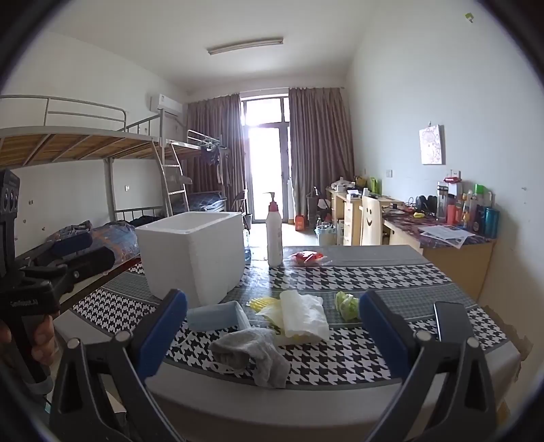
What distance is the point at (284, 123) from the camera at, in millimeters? 3731 mm or so.
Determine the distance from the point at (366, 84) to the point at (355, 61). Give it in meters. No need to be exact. My estimate is 0.69 m.
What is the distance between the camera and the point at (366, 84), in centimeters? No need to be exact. The depth is 219 cm.
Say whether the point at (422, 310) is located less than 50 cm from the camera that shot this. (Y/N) Y
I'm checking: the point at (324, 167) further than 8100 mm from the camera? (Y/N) N
